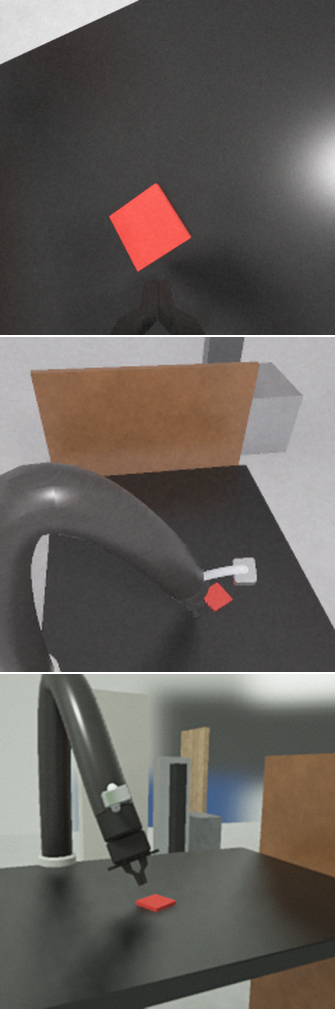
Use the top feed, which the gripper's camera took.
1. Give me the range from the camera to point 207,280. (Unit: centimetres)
16.1 cm
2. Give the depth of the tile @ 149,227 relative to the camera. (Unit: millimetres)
172 mm
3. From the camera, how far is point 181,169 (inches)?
7.0 in
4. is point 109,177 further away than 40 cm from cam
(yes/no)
no
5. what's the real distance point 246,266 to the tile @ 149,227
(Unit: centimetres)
7.4 cm
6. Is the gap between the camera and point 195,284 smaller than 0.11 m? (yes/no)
no
